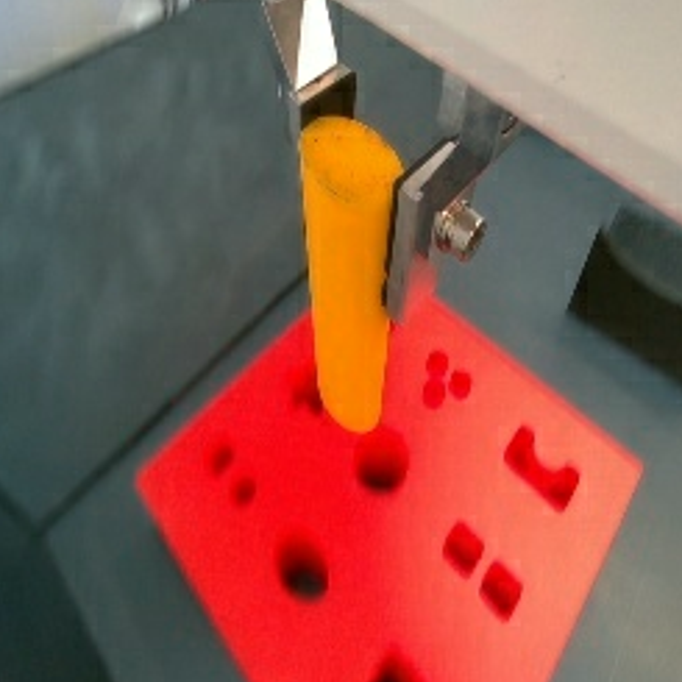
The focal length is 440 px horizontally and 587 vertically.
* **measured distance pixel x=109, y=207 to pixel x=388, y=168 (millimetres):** 297
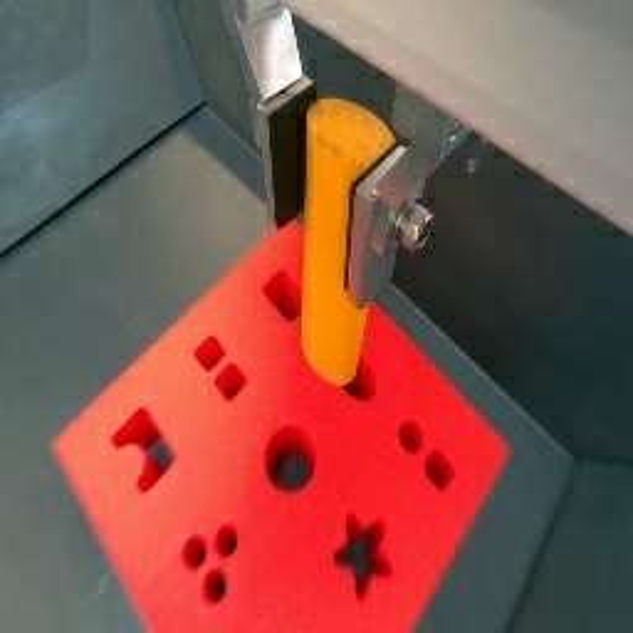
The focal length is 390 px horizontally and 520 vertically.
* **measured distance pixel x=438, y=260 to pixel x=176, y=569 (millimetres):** 275
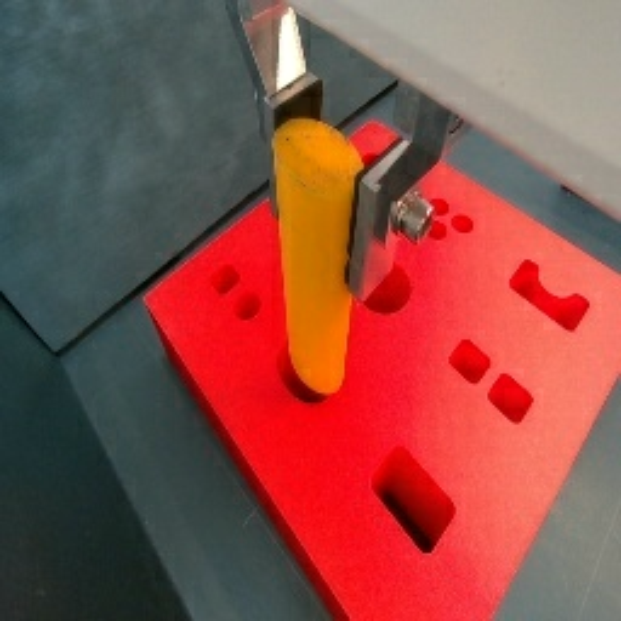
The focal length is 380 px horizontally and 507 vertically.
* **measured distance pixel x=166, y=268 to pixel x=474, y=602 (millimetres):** 287
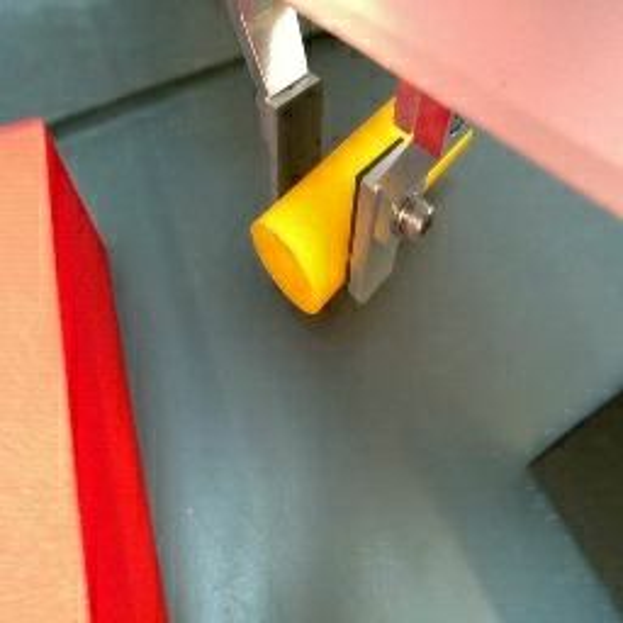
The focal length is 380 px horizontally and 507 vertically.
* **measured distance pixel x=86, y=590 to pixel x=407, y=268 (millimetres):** 140
